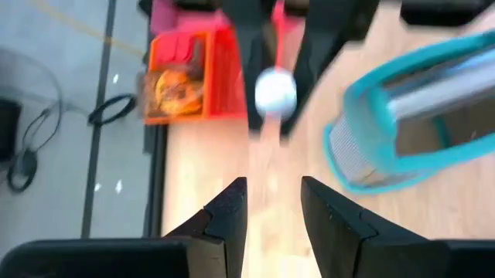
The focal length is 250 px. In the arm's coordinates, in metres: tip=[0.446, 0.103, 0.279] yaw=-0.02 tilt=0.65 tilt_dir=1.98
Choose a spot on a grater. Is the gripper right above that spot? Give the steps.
Grater: pixel (413, 127)
Going straight down, the gripper lands at: (314, 196)
Offset right in the picture ≈ 0.074 m
Offset up in the picture ≈ 0.036 m
Picture right, in the arm's axes = (cos(yaw), sin(yaw)) = (cos(-0.02), sin(-0.02)) = (1.000, -0.020)
Picture up, in the arm's axes = (-sin(yaw), cos(yaw)) = (0.020, 1.000)
Move = offset right · picture right + offset up · picture up = 0.074 · (1.000, -0.020) + 0.036 · (0.020, 1.000) = (0.075, 0.035) m
New position = tip + move = (0.446, 0.103) + (0.075, 0.035) = (0.521, 0.138) m
Length of the move = √(0.075² + 0.035²) = 0.083 m
Lined up (within 0.02 m)? 0.083 ≥ 0.02, so no
